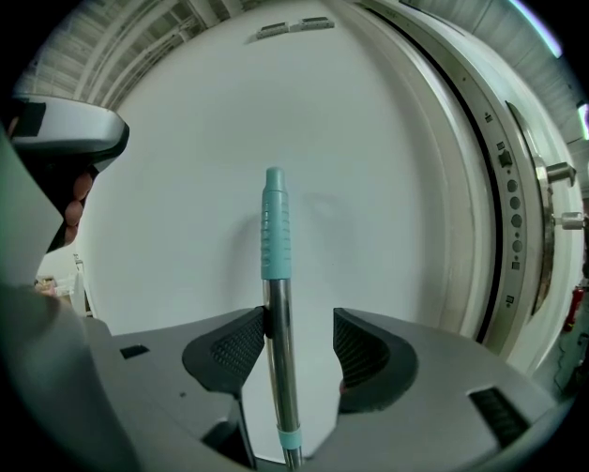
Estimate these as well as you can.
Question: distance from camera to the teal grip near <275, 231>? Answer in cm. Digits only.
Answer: 10.0

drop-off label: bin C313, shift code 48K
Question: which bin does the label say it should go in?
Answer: bin C313

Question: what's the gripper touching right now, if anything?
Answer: its left jaw seems to be touching the silver shaft of a pen-like stick.

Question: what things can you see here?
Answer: a stick with a sleeve, gripper jaws, a white surface, a panel with round buttons, part of a hand

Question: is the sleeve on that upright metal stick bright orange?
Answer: no, it's light teal

